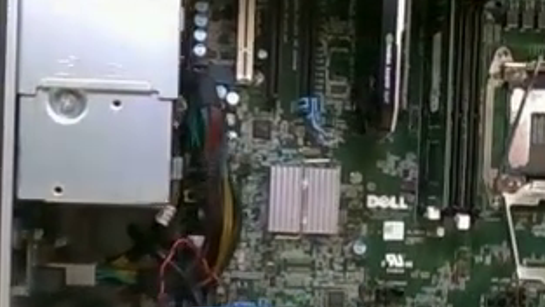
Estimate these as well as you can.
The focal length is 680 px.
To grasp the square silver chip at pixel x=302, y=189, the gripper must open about 4.3 centimetres.
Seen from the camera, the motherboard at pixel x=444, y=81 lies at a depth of 43.4 centimetres.
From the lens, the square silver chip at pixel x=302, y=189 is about 42.8 centimetres away.
